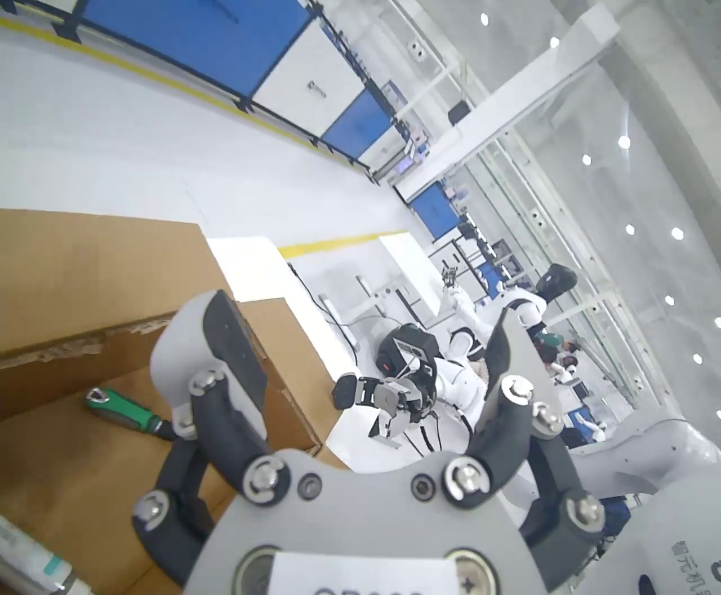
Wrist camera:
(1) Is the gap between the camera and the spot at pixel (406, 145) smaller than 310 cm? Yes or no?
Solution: No
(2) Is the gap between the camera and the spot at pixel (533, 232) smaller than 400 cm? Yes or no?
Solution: No
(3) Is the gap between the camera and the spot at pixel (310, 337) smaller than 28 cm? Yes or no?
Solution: No
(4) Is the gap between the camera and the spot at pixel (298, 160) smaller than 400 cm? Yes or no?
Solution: Yes
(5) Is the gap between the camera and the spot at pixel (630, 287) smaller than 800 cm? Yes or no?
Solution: Yes
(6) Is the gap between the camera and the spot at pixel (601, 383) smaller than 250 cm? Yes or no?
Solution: No
